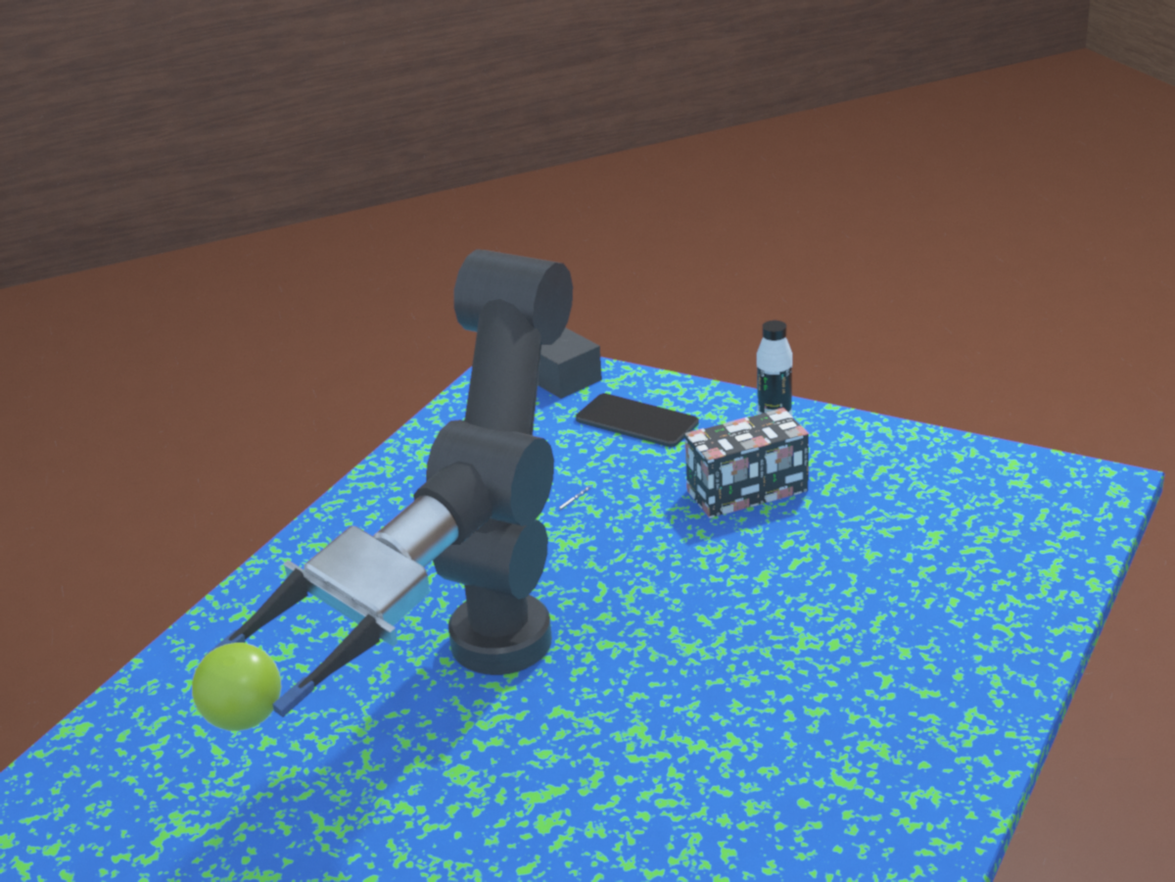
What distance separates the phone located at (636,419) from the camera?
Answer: 2.11 m
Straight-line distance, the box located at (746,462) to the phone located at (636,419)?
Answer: 0.24 m
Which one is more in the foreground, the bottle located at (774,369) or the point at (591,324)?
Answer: The bottle located at (774,369)
